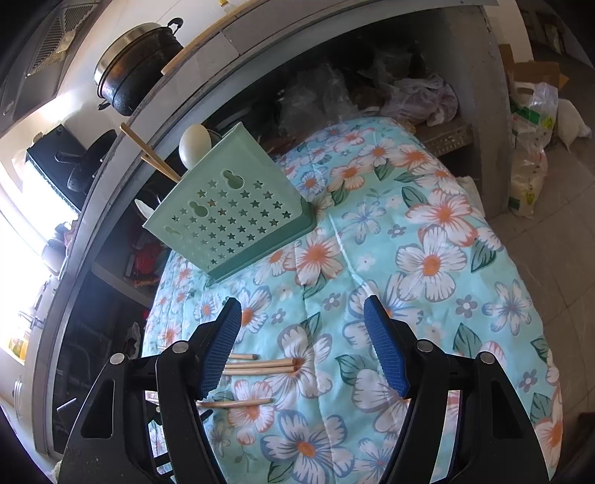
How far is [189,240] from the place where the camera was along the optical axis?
0.884ft

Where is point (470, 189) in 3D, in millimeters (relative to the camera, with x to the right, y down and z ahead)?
(373, -125, 403)

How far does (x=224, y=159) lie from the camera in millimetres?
201

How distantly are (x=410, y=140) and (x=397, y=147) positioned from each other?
33 mm

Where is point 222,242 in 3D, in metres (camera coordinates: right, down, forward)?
(-0.103, -0.003, 0.276)

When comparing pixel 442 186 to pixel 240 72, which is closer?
pixel 442 186

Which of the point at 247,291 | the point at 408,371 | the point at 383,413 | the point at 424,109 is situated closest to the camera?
the point at 408,371

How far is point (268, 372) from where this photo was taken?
17.9cm

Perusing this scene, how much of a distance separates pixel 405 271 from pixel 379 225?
5.7 centimetres

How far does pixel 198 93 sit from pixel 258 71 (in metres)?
0.106

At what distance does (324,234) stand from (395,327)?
0.167 metres

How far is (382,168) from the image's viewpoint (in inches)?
10.25

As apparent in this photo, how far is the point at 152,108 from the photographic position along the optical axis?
0.273m

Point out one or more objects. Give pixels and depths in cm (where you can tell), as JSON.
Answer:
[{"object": "grey counter", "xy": [260, 33]}, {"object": "black pot", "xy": [134, 77]}, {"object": "loose chopsticks", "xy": [268, 365], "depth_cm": 18.3}, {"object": "holder", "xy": [231, 220], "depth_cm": 25.4}]

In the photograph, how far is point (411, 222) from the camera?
7.93 inches

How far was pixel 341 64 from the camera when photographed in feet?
1.632

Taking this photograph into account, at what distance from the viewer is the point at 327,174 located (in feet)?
1.005

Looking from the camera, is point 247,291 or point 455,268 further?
point 247,291
